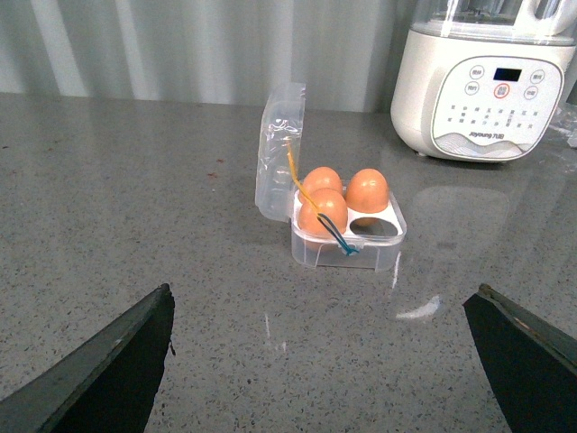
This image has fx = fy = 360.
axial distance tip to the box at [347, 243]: 17 centimeters
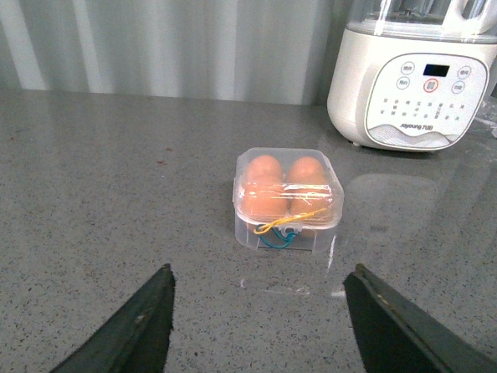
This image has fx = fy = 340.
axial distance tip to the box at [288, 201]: 18 centimeters
